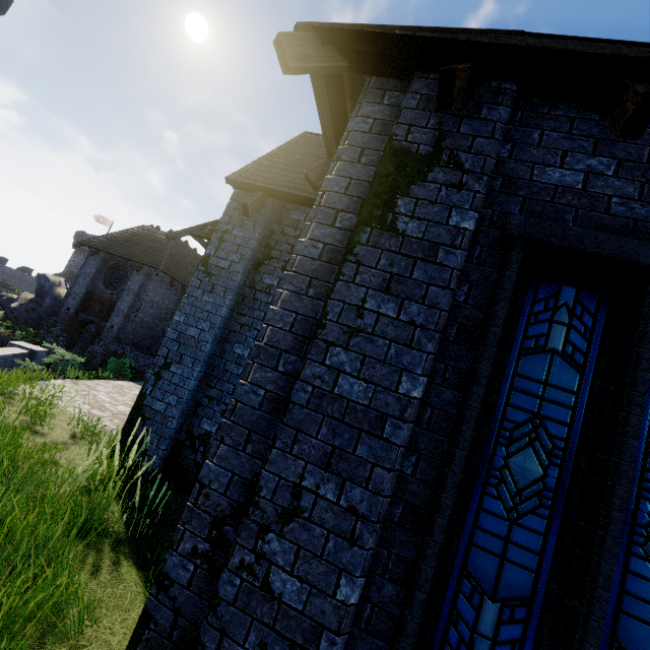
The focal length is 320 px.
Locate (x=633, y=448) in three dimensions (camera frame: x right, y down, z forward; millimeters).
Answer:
(2158, 864, 2275)

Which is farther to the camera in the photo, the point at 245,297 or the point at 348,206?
the point at 245,297

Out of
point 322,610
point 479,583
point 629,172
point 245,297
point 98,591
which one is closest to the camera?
point 322,610

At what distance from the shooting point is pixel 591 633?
2.08 meters

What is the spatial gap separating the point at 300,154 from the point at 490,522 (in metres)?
8.05

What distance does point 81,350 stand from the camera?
22453 millimetres

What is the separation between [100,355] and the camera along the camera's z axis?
20.1 meters

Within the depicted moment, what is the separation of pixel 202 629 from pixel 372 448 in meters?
1.80

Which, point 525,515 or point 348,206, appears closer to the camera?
point 525,515

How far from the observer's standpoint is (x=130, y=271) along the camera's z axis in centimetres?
2188

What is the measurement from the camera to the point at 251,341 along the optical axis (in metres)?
6.29

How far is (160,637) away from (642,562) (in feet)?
11.9

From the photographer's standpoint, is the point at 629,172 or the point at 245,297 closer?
the point at 629,172

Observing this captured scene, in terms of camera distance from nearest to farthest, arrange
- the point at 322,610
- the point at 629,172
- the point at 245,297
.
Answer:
the point at 322,610 < the point at 629,172 < the point at 245,297

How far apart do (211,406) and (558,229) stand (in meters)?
5.79

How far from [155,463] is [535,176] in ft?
22.6

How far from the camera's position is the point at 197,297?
648 centimetres

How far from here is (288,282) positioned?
3143mm

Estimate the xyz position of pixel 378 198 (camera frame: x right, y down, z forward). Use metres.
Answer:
(0.49, -1.16, 2.97)

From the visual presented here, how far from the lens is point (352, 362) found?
104 inches

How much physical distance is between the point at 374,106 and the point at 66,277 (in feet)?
217

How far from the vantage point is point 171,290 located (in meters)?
23.2

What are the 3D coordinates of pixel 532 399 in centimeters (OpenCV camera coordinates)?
(170, 61, 266)
